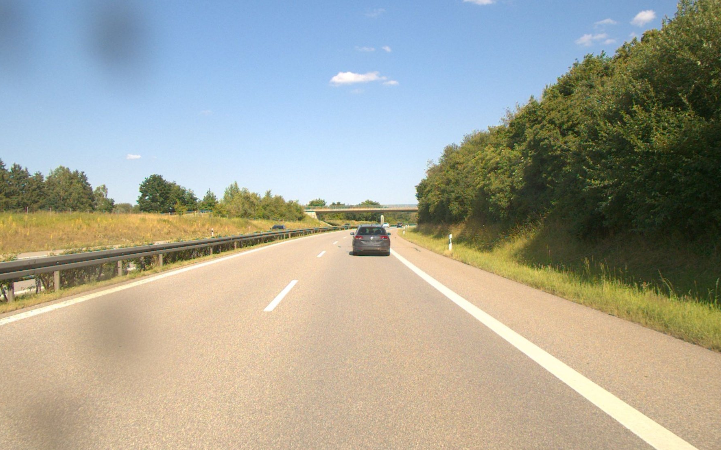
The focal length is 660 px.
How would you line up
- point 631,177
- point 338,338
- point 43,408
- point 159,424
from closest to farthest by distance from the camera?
point 159,424
point 43,408
point 338,338
point 631,177

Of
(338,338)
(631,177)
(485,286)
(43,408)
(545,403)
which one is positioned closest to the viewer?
(43,408)

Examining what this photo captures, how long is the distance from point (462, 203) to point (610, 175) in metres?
42.0

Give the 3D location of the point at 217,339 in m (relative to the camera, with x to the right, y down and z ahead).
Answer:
(-1.85, 1.41, 8.51)

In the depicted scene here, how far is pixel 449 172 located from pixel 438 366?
210 feet

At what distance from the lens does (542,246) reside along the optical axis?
30.3 m

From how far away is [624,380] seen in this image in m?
6.57

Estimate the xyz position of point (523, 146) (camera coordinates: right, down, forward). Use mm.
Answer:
(10152, -4660, 40968)

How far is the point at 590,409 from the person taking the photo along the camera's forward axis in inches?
218

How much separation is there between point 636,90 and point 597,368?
14538mm

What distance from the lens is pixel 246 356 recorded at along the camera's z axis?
749 centimetres

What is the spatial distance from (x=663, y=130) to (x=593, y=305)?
6.11 meters

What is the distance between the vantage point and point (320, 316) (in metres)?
10.6

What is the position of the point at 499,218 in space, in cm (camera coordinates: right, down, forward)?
(957, -46, 4522)

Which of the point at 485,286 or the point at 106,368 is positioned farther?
the point at 485,286

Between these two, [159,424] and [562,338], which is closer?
[159,424]

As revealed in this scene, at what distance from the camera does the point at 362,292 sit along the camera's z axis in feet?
47.7

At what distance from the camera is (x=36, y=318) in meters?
9.95

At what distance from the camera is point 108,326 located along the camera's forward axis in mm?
9357

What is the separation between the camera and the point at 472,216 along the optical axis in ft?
186

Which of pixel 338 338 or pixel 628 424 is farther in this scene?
pixel 338 338

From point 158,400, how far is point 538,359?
4263 mm

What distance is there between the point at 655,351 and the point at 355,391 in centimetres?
434
